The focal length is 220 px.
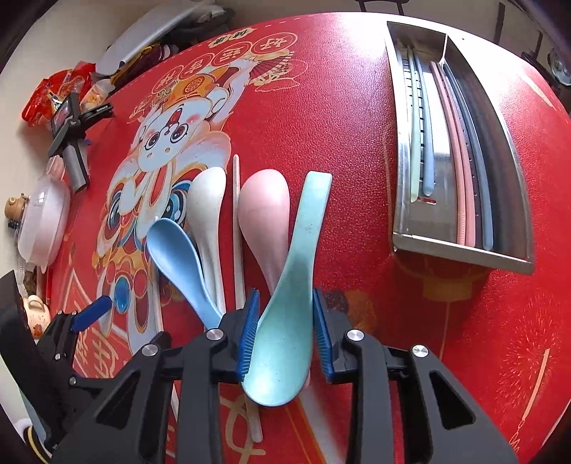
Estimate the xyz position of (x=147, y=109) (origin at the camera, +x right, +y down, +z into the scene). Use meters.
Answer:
(-0.233, -0.219, 0.277)

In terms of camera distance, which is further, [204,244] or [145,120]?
[145,120]

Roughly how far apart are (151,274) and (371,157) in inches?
8.25

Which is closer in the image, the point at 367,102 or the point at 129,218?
the point at 367,102

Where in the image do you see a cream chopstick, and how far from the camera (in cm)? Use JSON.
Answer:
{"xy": [236, 214], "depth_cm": 15.9}

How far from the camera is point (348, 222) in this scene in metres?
0.139

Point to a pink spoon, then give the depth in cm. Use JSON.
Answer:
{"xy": [264, 211], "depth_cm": 13.7}

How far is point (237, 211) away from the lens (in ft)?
0.524

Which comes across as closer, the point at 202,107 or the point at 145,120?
the point at 202,107

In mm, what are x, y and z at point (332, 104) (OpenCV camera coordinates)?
(44, -121, 169)

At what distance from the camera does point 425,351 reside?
6.1 centimetres

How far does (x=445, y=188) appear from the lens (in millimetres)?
123

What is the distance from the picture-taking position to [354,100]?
16.5 cm

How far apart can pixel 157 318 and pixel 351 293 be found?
0.525 feet

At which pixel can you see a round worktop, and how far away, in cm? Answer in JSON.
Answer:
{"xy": [357, 143], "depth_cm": 15.2}

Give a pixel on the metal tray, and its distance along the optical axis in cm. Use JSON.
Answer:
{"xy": [460, 250], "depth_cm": 7.8}

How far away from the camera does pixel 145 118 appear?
0.875ft

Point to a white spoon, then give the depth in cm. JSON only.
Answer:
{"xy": [207, 207], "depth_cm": 15.3}

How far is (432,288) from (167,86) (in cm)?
46.1

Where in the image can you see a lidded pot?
[41, 221]

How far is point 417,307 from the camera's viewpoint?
112mm

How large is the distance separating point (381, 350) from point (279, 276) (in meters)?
0.076

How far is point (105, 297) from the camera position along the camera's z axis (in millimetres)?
176
